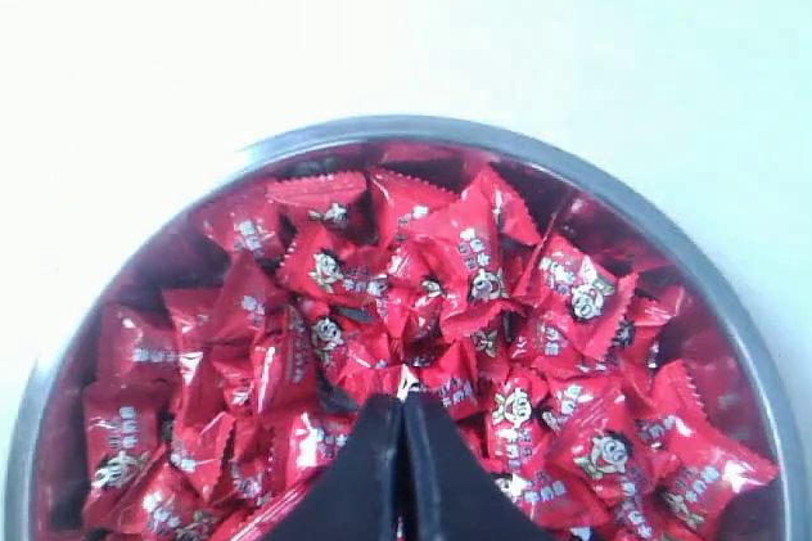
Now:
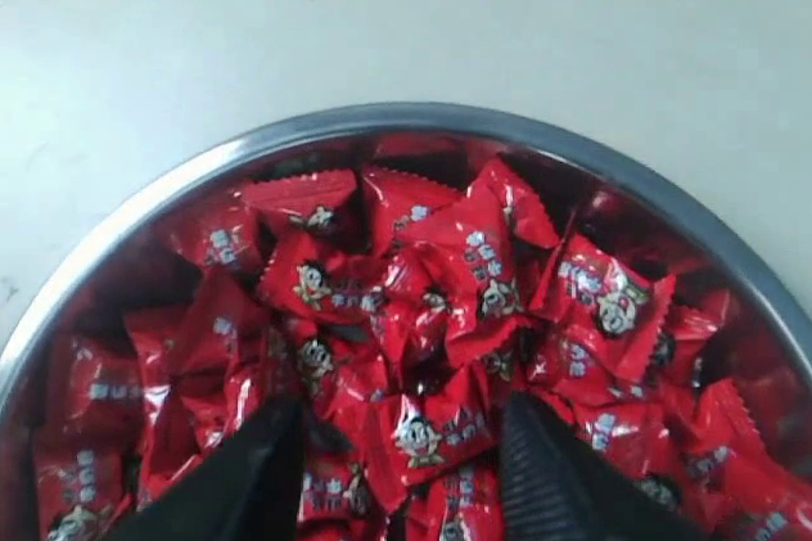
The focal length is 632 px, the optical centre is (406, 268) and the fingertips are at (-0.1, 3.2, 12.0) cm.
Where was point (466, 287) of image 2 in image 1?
[459, 274]
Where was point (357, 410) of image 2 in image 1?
[365, 376]
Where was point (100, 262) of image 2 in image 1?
[145, 245]
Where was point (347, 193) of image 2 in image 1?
[358, 192]
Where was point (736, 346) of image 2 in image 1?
[690, 334]
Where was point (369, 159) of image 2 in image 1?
[377, 164]
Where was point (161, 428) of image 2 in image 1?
[194, 388]
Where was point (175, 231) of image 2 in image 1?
[209, 220]
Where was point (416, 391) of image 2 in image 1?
[415, 362]
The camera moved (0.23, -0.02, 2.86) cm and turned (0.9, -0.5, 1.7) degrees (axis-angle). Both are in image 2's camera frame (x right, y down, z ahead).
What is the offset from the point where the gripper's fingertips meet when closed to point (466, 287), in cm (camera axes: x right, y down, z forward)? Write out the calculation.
Same point in image 1: (459, 274)
Lens distortion: small
Corrected for the turn = (459, 274) rotated by (-0.9, 0.5, -1.7) degrees = (465, 282)
Parallax in y = 282 − 287 = -5 px, too small to triangulate
Depth ≈ 17.2 cm
Right of the camera = (x − centre x) × depth ÷ focal length = (466 − 406) × 17.2 ÷ 632 = 1.6 cm
Down from the camera = (y − centre y) × depth ÷ focal length = (287 − 268) × 17.2 ÷ 632 = 0.5 cm
Offset = (right, down, depth) − fingertips = (1.6, 0.5, 17.2) − (-0.1, 3.2, 12.0) = (1.7, -2.7, 5.2) cm
Between the fingers? no
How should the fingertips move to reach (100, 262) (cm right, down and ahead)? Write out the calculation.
Same point in image 1: (145, 245)
Lens distortion: small
Corrected for the turn = (145, 245) rotated by (-0.9, 0.5, -1.7) degrees = (151, 263)
Parallax in x = 151 − 100 = 51 px
Pixels from centre = 151 − 406 = -255 px
Depth = (focal length × move right − pixels from centre × move ahead) ÷ parallax = (632 × 0.23 − (-255) × 2.86) ÷ 51 = (145.36 − (-729.3)) ÷ 51 = 874.66 ÷ 51 = 17.2 cm
Right of the camera = (x − centre x) × depth ÷ focal length = (100 − 406) × 17.2 ÷ 632 = -8.3 cm
Down from the camera = (y − centre y) × depth ÷ focal length = (262 − 268) × 17.2 ÷ 632 = -0.2 cm
Offset = (right, down, depth) − fingertips = (-8.3, -0.2, 17.2) − (-0.1, 3.2, 12.0) = (-8.2, -3.4, 5.2) cm
Between the fingers? no
